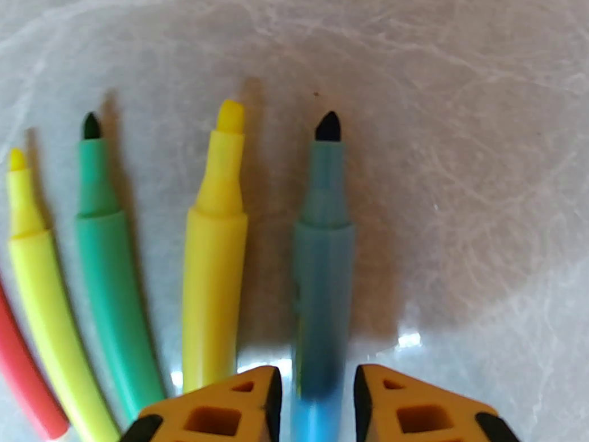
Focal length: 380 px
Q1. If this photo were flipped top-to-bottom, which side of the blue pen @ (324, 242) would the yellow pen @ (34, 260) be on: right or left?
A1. Left.

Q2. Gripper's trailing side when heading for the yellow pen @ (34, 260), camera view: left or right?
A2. Right.

